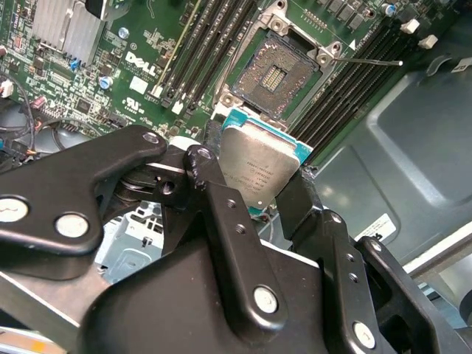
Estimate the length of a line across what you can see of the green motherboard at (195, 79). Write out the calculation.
Real size ≈ 33.0 cm
Opposite edges: (17, 79), (399, 79)
Apparent size = 399 − 17 = 382 px
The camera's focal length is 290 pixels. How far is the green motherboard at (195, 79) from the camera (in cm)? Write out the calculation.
Distance = focal length × real size ÷ apparent size = 290 × 33.0 ÷ 382 = 25.1 cm
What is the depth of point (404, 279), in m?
0.10
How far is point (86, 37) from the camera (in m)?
0.22
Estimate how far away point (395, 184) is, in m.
0.20
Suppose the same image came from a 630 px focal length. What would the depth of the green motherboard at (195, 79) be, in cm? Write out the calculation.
Distance = focal length × real size ÷ apparent size = 630 × 33.0 ÷ 382 = 54.4 cm
